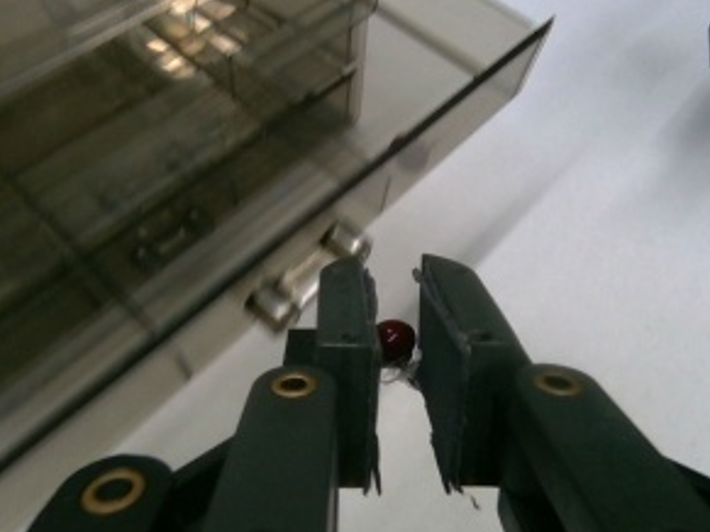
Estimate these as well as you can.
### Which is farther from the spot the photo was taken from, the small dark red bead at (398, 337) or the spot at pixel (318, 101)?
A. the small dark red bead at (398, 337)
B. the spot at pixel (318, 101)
B

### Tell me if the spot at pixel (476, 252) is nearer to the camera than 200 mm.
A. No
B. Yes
A

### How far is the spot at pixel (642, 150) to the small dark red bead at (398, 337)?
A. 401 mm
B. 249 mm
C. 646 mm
B

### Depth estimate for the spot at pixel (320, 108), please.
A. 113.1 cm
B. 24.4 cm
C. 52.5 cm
B

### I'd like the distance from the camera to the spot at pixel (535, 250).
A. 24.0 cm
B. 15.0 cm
A

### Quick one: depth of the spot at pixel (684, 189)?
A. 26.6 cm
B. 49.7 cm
A

